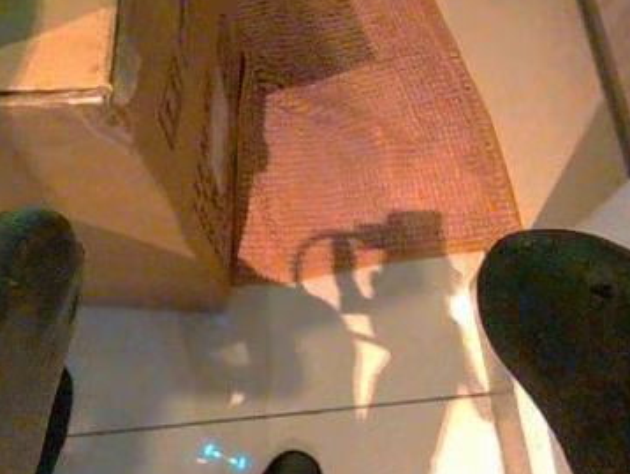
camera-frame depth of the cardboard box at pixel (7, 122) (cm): 33.2
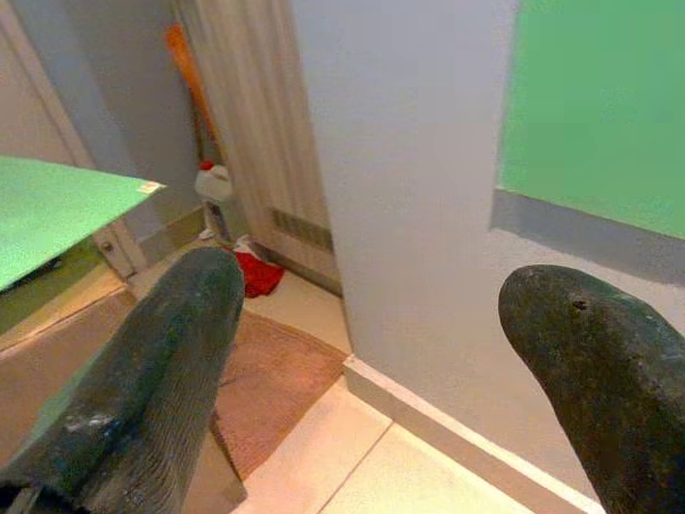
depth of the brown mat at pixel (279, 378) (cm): 98.7
